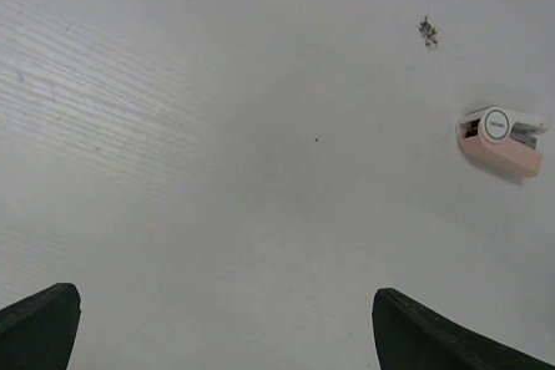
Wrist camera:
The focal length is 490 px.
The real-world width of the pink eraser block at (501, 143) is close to 0.062 m.
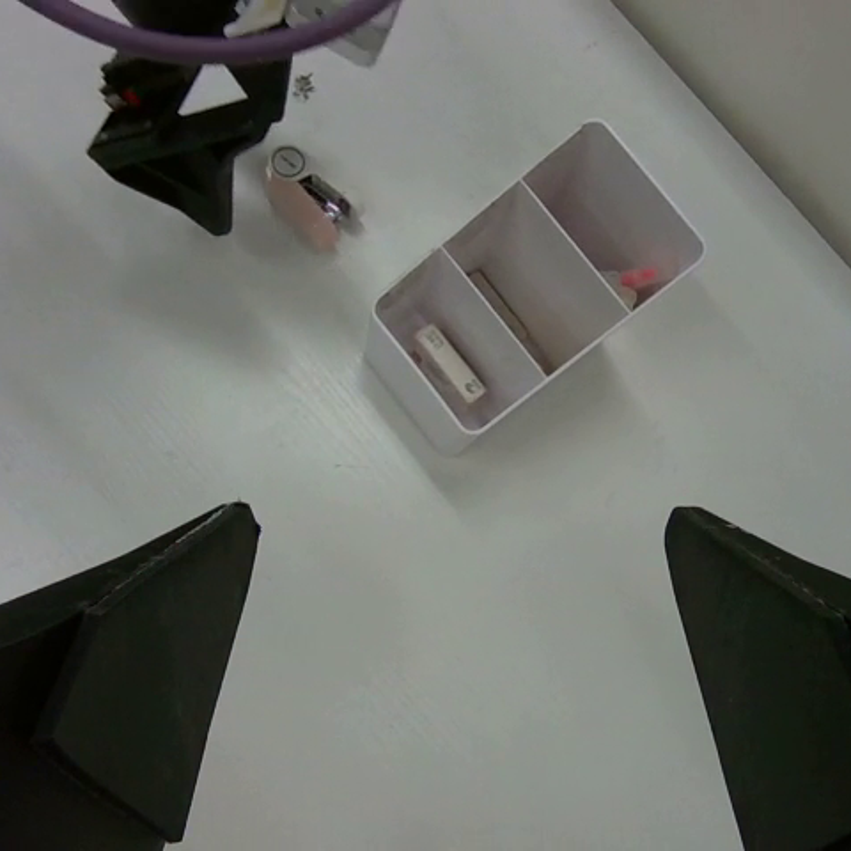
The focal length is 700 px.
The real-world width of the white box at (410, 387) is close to 0.107 m.
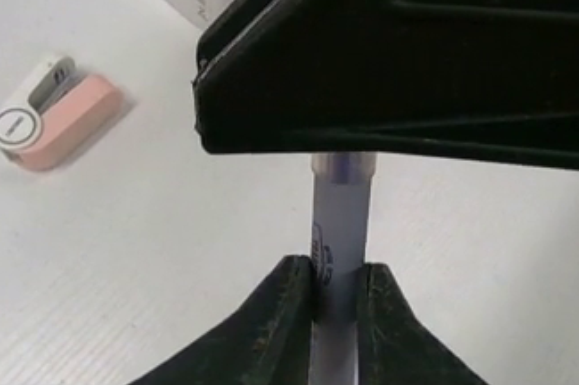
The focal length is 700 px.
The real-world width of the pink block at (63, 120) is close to 0.044 m.
